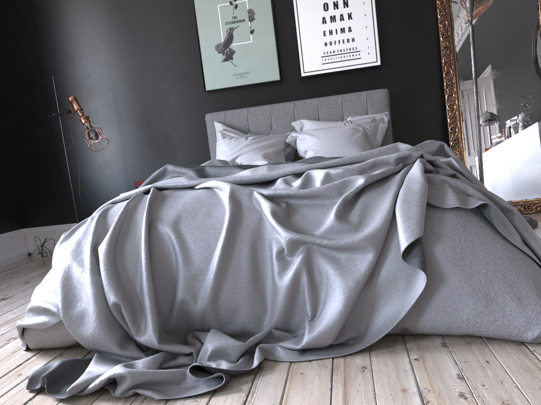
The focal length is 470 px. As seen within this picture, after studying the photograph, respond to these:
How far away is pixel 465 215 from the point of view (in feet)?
6.29

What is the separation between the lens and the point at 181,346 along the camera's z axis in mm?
1857

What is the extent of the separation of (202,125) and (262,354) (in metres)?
3.39

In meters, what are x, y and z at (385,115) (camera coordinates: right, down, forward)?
(1.07, -0.89, 4.34)

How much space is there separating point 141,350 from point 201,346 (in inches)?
11.3

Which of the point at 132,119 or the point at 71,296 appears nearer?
the point at 71,296

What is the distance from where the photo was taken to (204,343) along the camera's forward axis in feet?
6.09

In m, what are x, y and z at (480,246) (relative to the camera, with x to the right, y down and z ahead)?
(0.82, 0.14, 1.83)

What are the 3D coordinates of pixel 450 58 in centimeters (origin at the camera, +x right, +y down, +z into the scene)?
(164, -140, 428)

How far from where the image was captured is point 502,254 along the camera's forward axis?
1.80 meters

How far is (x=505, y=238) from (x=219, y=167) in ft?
4.93

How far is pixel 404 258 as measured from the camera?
1818 mm

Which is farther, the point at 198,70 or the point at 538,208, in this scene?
the point at 198,70

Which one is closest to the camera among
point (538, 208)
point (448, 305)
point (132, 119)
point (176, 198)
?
point (448, 305)

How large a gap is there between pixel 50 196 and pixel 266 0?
3.12 meters

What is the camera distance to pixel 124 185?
5.04 m

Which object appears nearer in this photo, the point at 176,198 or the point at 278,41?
the point at 176,198

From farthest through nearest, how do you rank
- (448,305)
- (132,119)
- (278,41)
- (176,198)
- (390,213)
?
(132,119), (278,41), (176,198), (390,213), (448,305)

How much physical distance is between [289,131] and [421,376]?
326cm

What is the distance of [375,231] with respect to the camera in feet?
6.10

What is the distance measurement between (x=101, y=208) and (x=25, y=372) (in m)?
0.91

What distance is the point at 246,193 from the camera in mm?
2123

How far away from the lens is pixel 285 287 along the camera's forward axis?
190 centimetres
